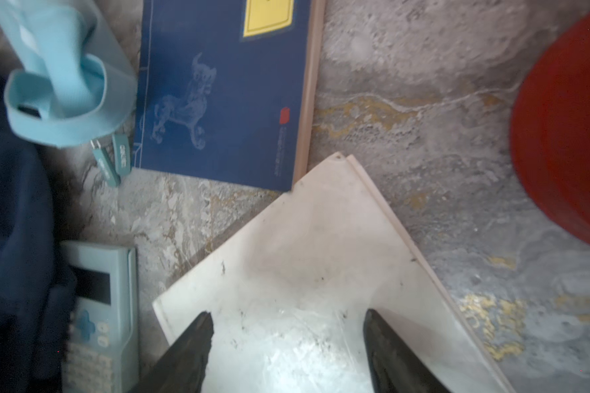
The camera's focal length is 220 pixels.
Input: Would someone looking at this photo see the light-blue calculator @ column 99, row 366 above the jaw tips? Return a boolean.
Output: False
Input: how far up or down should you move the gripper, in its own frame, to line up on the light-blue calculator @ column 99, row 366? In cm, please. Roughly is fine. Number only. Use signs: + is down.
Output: 10
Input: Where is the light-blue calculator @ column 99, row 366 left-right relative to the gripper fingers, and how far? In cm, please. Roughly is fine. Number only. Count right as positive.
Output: -14
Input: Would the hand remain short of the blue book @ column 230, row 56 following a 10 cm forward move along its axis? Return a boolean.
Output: False
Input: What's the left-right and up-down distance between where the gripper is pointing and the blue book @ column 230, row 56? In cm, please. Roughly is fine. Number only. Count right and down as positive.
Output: -3, -10
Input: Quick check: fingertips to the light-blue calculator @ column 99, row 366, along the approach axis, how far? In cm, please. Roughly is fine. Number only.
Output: 3
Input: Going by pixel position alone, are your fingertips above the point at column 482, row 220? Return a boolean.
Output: False
